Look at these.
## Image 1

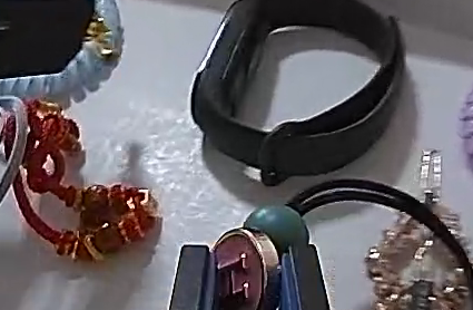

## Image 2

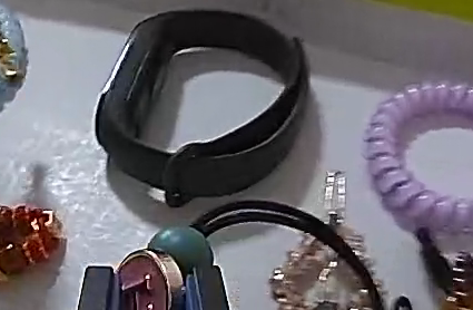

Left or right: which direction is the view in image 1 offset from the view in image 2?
left
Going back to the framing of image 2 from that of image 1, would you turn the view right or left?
right
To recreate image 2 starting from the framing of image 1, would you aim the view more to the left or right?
right
